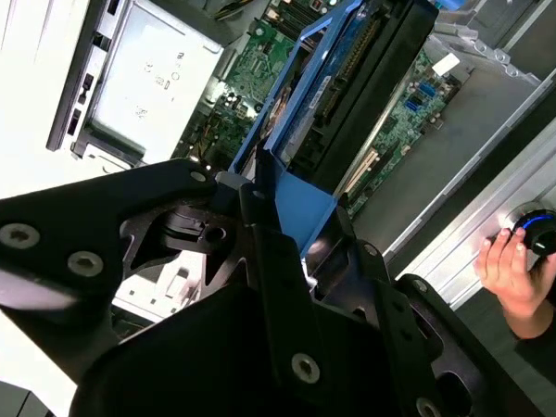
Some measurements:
Depth reading at pixel x=504, y=407?
=> ~3.3 inches
How far off is pixel x=435, y=269 from whoever took this picture?
=> ~23.5 inches
I want to know how far the round knob @ x=541, y=233 is from the camera.
=> ~20.0 inches
between pixel x=341, y=396 and pixel x=172, y=206 which is further from camera
=> Pixel x=172, y=206
For pixel x=14, y=307 and pixel x=418, y=92, whose distance to the camera is larger?
=> Pixel x=418, y=92
